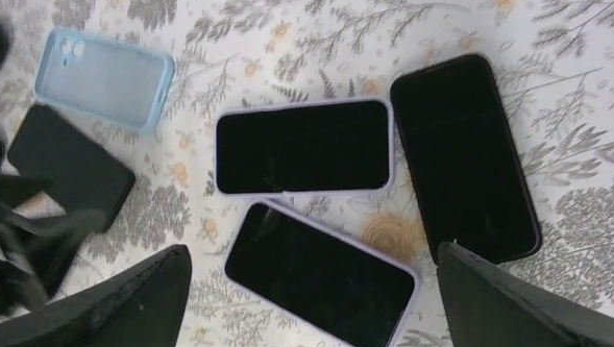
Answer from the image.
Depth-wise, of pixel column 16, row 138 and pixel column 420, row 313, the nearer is pixel column 420, row 313.
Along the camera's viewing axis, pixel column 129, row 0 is 0.447 meters out.
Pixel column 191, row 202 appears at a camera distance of 0.399 meters.
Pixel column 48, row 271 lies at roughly 0.294 meters from the camera.
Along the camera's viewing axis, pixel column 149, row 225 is 0.410 meters out.
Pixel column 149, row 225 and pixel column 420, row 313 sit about 0.248 meters from each other.
